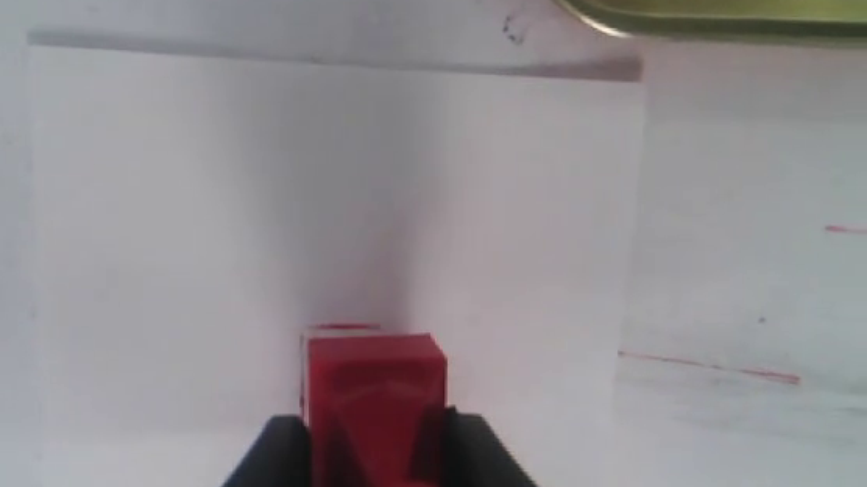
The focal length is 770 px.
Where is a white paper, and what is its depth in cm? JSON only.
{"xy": [228, 206], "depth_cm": 14.1}
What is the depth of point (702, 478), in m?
0.16
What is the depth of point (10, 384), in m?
0.15
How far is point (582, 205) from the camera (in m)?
0.14
